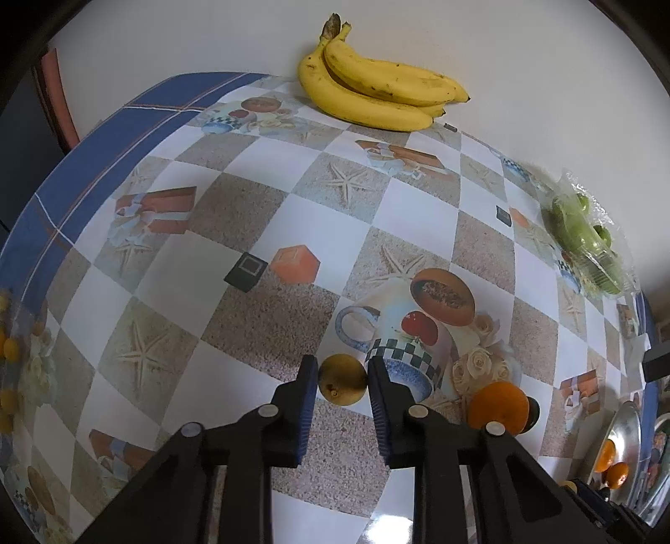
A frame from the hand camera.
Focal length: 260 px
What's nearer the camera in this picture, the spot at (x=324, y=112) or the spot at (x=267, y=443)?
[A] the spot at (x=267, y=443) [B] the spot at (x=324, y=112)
A
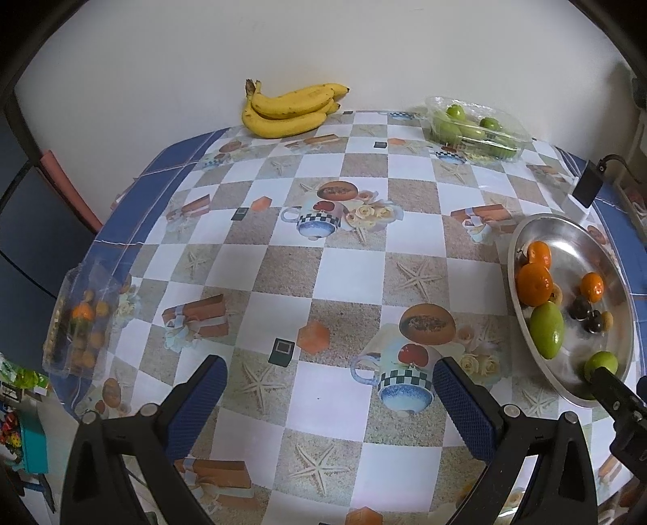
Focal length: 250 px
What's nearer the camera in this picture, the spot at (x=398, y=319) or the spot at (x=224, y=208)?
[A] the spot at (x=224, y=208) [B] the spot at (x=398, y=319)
B
